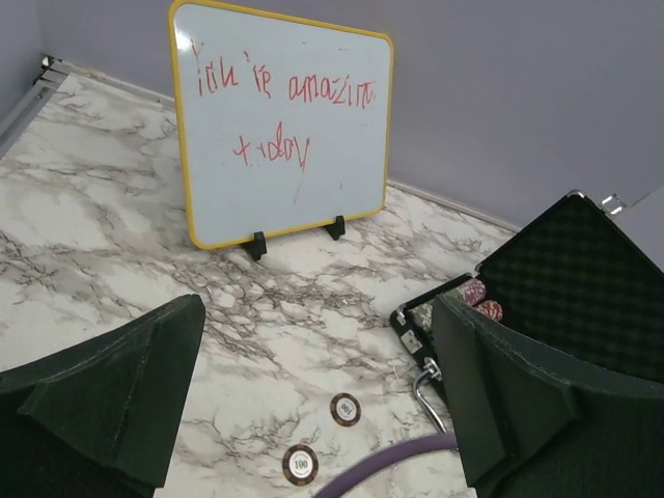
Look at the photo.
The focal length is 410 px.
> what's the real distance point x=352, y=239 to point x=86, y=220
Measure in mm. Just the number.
381
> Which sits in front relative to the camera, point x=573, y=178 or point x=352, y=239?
point x=352, y=239
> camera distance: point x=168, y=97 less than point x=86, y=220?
No
